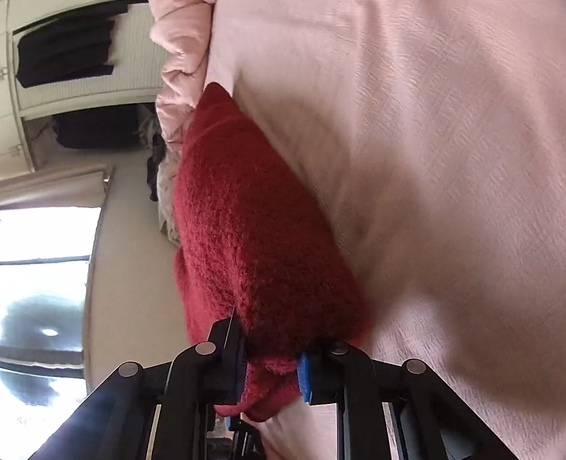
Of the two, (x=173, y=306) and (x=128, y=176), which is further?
(x=128, y=176)

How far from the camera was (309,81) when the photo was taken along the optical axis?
0.476 ft

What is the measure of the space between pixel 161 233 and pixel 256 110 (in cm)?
136.4

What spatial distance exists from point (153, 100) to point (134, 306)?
53.82 inches

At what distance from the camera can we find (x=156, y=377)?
0.214 feet

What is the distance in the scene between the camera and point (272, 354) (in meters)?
0.090

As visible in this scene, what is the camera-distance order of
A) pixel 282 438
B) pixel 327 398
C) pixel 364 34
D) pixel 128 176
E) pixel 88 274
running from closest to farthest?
pixel 327 398, pixel 364 34, pixel 282 438, pixel 88 274, pixel 128 176

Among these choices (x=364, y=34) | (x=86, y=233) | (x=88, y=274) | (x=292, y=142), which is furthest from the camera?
(x=86, y=233)

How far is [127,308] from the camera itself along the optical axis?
104.6 centimetres

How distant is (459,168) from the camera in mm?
66

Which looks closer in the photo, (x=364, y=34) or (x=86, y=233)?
(x=364, y=34)

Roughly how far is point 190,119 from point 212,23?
0.477 m

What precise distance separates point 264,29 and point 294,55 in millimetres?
100

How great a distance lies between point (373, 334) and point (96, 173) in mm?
1867

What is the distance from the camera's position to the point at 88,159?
5.262ft

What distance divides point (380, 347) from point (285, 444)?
0.721 ft

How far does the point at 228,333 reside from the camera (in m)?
0.091

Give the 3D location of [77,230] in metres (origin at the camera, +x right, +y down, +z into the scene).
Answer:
(-1.331, -0.002, 1.265)

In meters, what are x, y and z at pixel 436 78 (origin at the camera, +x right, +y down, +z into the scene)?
(0.054, -0.053, 0.065)

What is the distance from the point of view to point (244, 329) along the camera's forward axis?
94 millimetres

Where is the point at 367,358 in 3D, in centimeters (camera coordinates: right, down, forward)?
(2.9, 4.3, 7.6)

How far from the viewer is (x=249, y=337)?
0.092m
